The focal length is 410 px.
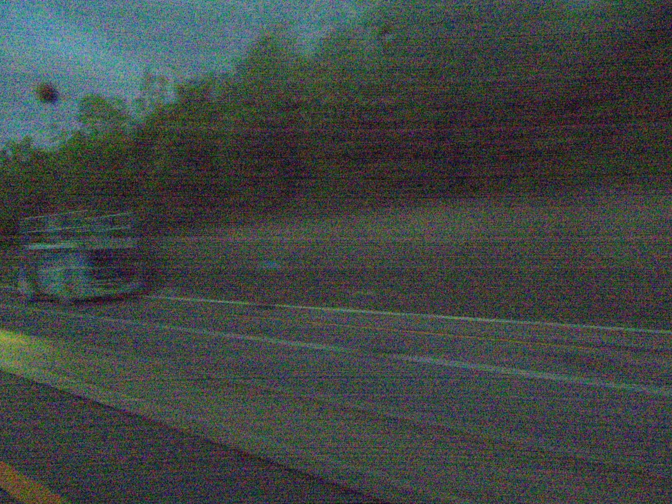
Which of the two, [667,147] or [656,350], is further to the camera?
[667,147]

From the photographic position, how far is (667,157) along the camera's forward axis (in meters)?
9.27

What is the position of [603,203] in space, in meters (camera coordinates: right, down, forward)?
(5.41, -0.94, 8.05)

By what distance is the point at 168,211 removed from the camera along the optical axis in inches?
802

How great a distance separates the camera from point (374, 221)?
11.2 metres

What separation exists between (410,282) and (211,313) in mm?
5703

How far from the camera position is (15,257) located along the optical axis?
2524cm

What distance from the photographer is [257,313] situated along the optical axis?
11466mm

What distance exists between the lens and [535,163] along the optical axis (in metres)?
10.6

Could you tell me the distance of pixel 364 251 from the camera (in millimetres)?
11367

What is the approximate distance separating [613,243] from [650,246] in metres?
0.60

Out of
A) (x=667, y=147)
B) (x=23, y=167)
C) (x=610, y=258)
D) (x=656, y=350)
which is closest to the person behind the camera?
(x=656, y=350)

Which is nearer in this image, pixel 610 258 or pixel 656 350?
pixel 656 350

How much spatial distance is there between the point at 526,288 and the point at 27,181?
121 ft

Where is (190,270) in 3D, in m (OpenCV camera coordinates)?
(-5.40, 0.66, 15.66)

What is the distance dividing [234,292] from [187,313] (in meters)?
2.15

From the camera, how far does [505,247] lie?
920cm

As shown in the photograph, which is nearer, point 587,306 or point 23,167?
point 587,306

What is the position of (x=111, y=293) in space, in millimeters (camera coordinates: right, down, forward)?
(-9341, 1693, 17796)

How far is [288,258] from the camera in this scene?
12923 millimetres

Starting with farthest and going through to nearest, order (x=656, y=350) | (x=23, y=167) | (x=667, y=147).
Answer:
(x=23, y=167), (x=667, y=147), (x=656, y=350)

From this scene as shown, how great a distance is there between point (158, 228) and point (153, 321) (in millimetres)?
8529

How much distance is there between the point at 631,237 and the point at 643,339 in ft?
6.62
